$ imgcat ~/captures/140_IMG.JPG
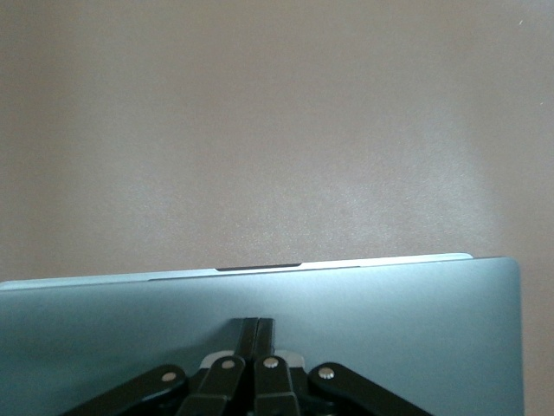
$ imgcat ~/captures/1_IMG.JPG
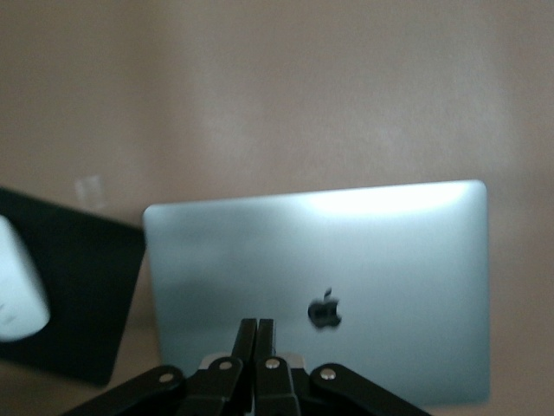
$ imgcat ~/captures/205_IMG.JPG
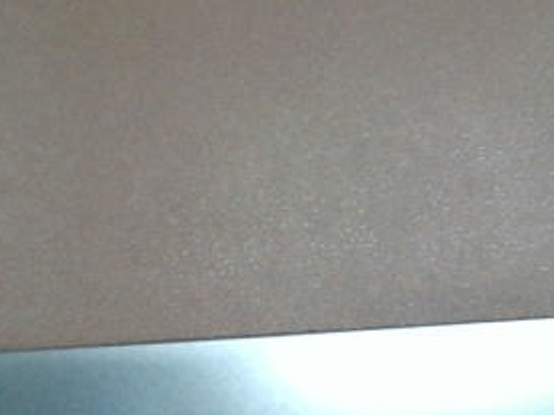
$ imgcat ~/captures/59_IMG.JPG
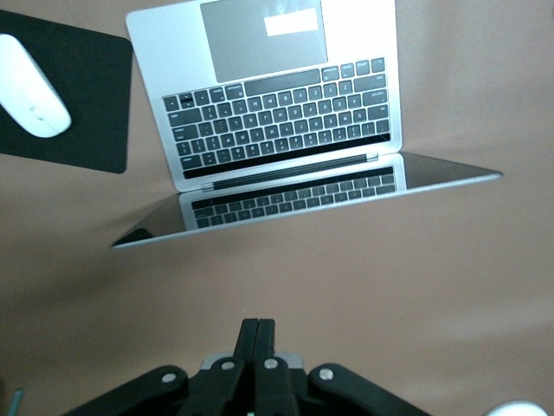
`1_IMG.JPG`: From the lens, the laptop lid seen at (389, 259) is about 30.0 centimetres away.
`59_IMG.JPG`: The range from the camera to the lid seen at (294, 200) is 38.0 centimetres.
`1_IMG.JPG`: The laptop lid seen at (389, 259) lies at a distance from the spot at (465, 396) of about 15.4 centimetres.
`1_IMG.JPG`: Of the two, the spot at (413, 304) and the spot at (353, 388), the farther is the spot at (413, 304).
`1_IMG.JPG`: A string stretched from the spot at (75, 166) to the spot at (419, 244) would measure 31.5 centimetres.
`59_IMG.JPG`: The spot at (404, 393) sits 59.9 centimetres from the camera.
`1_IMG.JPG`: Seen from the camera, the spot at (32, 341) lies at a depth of 31.3 centimetres.
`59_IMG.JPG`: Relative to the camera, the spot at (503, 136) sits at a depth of 44.8 centimetres.
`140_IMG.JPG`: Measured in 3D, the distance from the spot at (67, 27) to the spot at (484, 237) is 32.8 centimetres.
